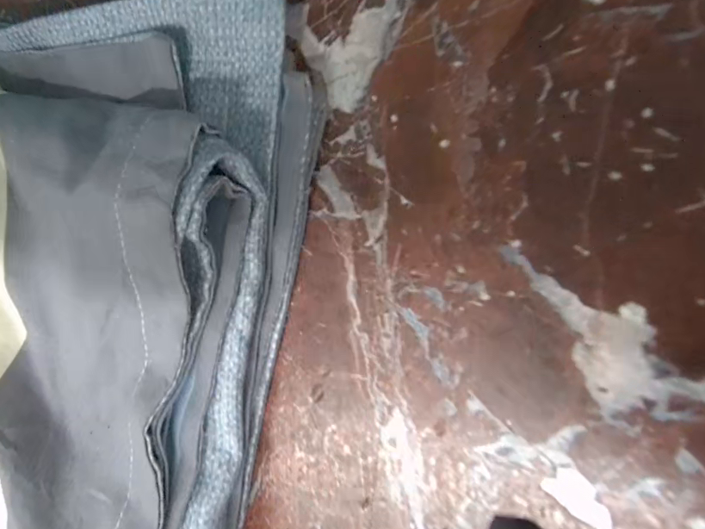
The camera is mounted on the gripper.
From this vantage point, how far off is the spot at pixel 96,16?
0.181 meters
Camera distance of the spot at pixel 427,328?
0.169 meters
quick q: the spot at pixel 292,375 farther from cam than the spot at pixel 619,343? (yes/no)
Yes
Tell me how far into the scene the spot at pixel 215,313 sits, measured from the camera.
0.176 meters
